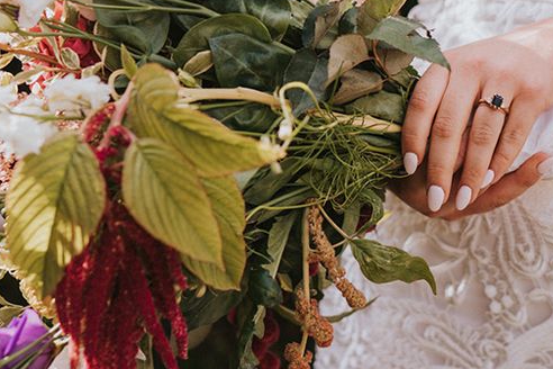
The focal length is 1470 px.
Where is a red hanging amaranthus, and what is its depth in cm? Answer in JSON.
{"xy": [119, 305], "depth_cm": 85.8}
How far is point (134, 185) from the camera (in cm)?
81.0
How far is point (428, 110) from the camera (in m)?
1.01
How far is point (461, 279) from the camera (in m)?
1.23
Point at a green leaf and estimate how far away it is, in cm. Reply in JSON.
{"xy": [53, 209], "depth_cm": 81.9}
